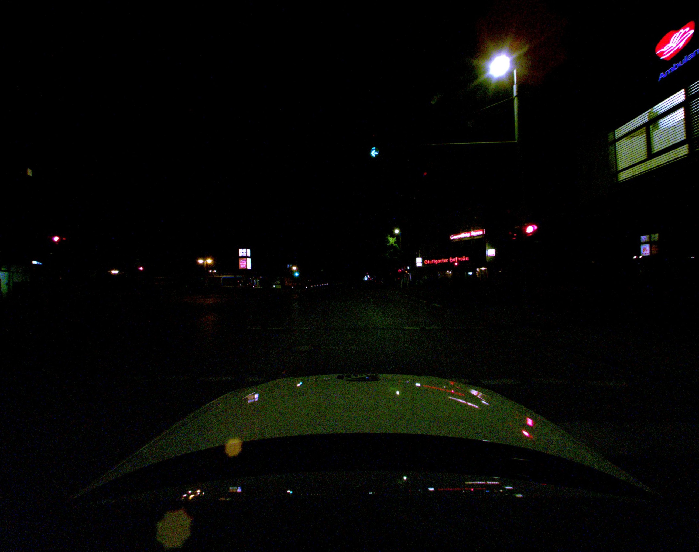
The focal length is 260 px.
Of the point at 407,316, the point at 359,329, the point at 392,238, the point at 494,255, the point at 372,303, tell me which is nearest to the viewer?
the point at 359,329

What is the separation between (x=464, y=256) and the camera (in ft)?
114

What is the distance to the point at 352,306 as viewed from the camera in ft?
46.9

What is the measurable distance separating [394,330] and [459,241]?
1236 inches

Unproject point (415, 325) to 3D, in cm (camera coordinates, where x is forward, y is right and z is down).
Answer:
(840, 198, 161)

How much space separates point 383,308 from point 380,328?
17.8 feet

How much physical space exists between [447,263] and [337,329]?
32.2 metres

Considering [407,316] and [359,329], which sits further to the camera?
[407,316]

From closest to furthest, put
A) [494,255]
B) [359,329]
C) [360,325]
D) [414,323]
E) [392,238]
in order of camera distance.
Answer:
[359,329]
[360,325]
[414,323]
[494,255]
[392,238]

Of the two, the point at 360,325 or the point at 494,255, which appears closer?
the point at 360,325

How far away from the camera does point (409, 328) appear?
25.6ft

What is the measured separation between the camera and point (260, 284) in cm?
5318

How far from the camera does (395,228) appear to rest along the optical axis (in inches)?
1531

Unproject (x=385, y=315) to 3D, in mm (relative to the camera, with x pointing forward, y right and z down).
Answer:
(10531, 1251, 1636)

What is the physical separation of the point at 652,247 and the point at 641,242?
441 mm

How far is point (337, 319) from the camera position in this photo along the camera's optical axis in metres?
9.82

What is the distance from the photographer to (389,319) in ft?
31.1

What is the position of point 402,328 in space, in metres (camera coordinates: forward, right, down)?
(7.95, 1.46, 1.62)

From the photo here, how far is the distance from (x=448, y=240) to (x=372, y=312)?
2891cm

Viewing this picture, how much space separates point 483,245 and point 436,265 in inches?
285

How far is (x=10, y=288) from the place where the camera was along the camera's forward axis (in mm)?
24971

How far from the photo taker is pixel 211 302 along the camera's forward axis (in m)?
19.7
